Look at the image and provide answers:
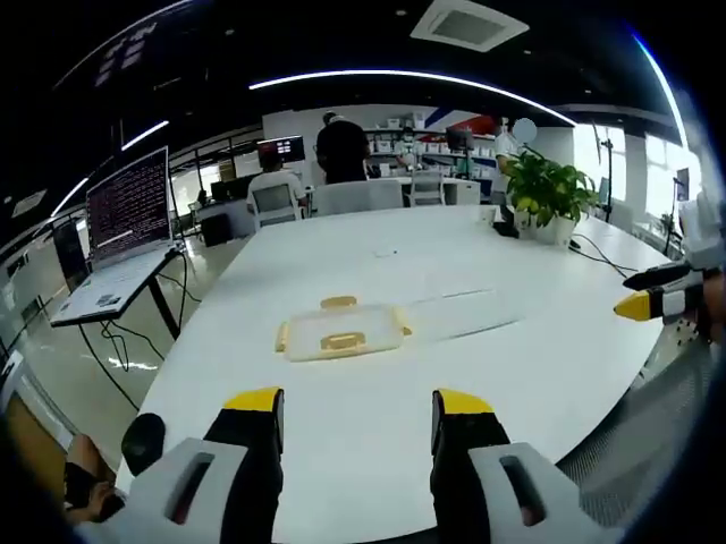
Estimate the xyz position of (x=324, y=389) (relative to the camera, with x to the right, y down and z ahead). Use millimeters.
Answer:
(-42, 134, 273)

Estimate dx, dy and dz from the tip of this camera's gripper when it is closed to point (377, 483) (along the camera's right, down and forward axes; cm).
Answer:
(1.9, 13.7, 3.7)

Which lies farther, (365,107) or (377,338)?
(365,107)

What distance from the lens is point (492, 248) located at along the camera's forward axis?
62.5 cm

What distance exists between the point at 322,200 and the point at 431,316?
0.978 metres

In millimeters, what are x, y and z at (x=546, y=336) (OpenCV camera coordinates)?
(302, 90, 293)

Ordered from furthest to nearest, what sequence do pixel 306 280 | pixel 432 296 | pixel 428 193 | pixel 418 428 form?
pixel 428 193 > pixel 306 280 > pixel 432 296 > pixel 418 428

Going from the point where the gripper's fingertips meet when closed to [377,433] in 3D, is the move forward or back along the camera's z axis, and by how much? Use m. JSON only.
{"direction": "forward", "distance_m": 0.089}

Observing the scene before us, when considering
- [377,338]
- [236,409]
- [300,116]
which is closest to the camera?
[236,409]

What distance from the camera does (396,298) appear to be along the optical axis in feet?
1.445

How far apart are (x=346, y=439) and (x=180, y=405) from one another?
0.239m

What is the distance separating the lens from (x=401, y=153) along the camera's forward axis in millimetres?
4426

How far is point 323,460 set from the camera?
0.187 metres

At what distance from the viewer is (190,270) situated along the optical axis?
10.296 feet

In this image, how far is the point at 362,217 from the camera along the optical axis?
107.5cm

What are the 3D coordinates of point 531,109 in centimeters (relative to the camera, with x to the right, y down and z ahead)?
(438.5, -435.2, 369.0)

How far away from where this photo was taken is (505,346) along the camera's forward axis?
297mm

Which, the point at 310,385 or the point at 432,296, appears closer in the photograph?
the point at 310,385

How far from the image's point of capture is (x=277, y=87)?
3.650 m

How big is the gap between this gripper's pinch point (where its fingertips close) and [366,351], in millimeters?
207

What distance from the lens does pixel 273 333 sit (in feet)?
1.236

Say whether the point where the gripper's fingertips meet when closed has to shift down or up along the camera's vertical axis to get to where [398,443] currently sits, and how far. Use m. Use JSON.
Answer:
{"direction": "down", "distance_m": 0.114}

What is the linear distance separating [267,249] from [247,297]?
0.332 meters

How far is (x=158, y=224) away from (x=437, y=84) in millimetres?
5858

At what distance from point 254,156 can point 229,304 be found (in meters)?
5.460

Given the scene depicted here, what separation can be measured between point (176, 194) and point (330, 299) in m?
5.841

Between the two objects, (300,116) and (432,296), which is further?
(300,116)
